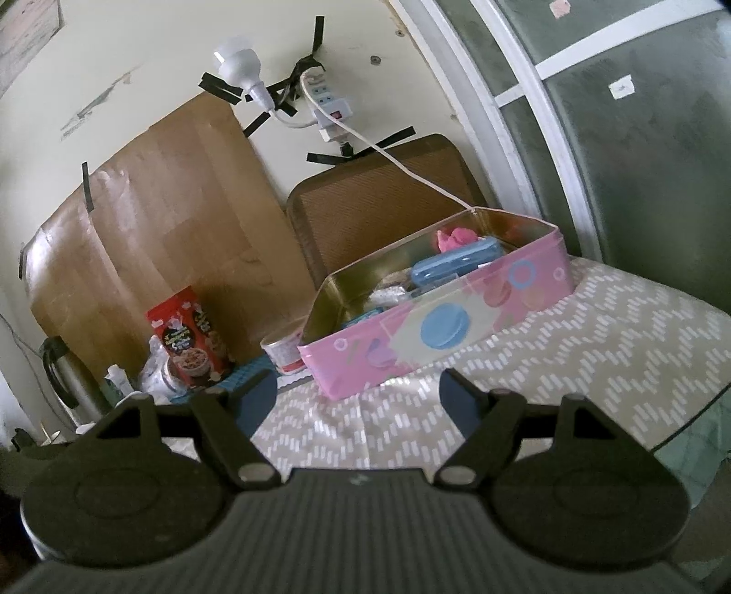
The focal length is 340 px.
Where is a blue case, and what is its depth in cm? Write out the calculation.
Pixel: (465, 258)
Endpoints: (411, 278), (501, 246)
Size in pixels = √((501 − 411)² + (278 − 246)²) = 96 px
Physical size ≈ 14.0 cm
Distance from the camera = focal length × physical size / size in pixels = 340 × 14.0 / 96 = 49.6 cm
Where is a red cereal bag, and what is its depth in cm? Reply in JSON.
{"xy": [199, 355], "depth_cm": 57.9}
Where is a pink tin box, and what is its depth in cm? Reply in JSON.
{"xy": [493, 298], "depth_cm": 30.6}
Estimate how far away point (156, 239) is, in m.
0.622
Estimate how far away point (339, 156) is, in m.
0.618
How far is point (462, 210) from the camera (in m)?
0.613
